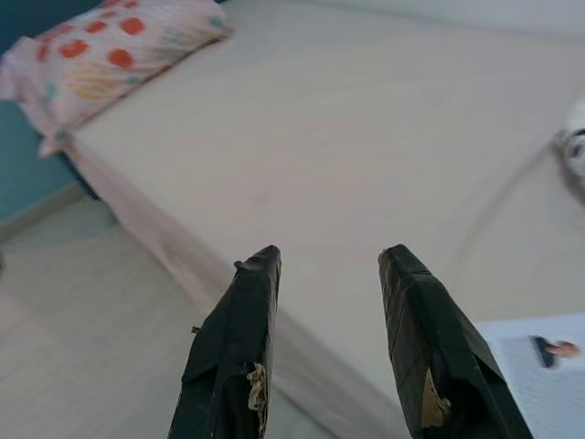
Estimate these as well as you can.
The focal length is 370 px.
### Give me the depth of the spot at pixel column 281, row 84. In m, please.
0.842 m or so.

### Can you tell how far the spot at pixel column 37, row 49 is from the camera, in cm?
It's 94.4 cm away.

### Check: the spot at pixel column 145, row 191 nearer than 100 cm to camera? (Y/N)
Y

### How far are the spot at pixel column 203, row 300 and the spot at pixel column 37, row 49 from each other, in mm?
Roughly 799 mm.

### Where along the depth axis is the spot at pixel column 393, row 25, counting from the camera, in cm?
Looks like 96.7 cm.

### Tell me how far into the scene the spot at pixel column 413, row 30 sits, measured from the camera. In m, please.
Depth: 0.922 m.

